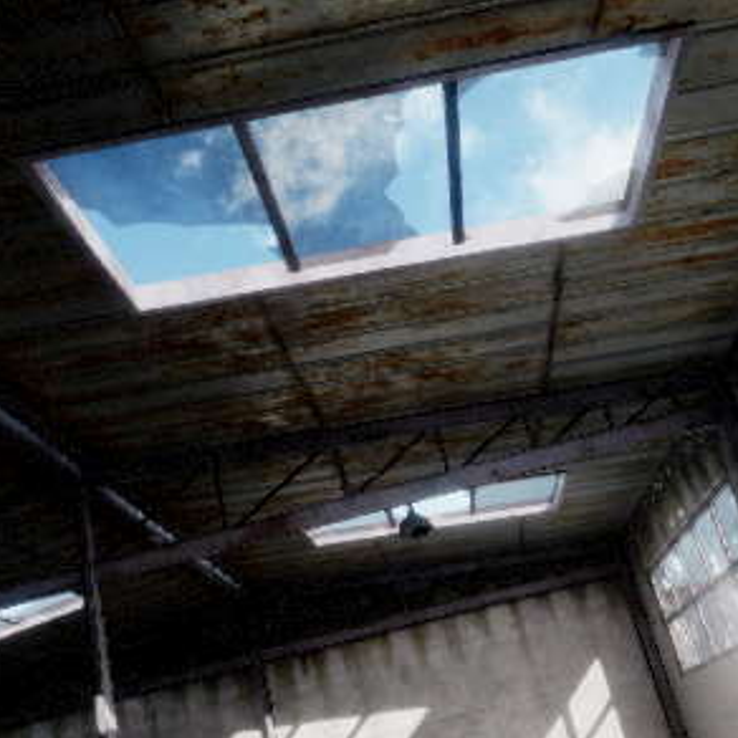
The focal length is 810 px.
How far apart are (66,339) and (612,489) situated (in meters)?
9.41

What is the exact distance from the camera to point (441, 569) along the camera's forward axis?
16.8 m

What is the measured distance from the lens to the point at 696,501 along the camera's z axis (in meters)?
11.5

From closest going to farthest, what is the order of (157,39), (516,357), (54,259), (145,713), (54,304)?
(157,39)
(54,259)
(54,304)
(516,357)
(145,713)

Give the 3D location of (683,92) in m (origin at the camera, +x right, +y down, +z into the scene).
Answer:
(2.18, -1.85, 5.94)

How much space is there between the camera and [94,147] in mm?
5717

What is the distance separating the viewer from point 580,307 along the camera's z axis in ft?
27.1

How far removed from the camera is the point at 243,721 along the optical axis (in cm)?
1597

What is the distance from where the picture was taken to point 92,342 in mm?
7807

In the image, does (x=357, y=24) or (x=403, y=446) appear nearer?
(x=357, y=24)

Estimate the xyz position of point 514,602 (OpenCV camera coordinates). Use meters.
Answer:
(3.07, 4.95, 16.37)

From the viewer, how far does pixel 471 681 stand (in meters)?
15.7

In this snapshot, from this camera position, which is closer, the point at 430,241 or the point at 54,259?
the point at 54,259

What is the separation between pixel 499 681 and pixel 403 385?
9.14 m

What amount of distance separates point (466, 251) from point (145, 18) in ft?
10.5

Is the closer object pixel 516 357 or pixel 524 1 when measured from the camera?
pixel 524 1

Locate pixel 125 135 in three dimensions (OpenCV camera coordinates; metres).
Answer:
(-1.59, -1.48, 5.67)

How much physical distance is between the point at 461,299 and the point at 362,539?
7555 millimetres

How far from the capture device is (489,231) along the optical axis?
7274 millimetres

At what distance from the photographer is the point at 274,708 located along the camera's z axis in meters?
16.0

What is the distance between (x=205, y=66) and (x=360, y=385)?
4.46 meters

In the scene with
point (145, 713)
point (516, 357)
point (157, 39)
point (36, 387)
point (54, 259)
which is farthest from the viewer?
point (145, 713)

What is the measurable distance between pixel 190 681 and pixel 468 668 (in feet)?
19.5
